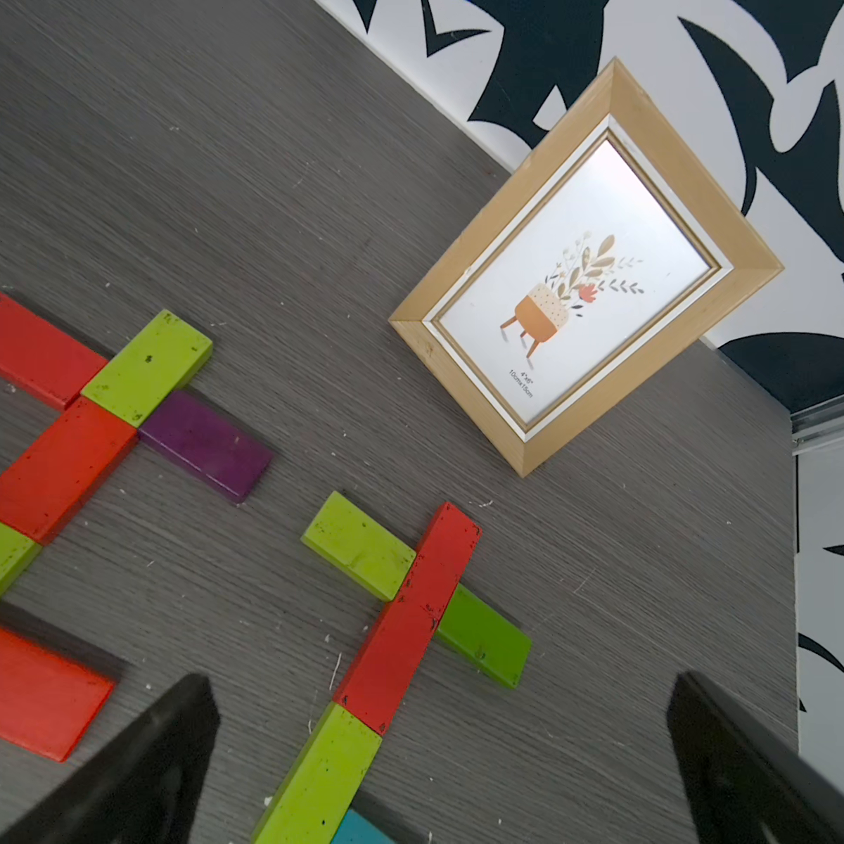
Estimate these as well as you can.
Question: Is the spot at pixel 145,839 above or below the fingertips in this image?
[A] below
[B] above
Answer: A

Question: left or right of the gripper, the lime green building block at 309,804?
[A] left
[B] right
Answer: A

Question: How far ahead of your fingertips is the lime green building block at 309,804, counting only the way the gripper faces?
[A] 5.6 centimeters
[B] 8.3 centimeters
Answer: A

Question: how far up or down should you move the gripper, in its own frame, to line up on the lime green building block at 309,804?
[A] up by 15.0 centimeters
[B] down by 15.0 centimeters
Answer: B

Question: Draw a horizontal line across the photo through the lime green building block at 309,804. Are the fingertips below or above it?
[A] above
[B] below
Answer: A

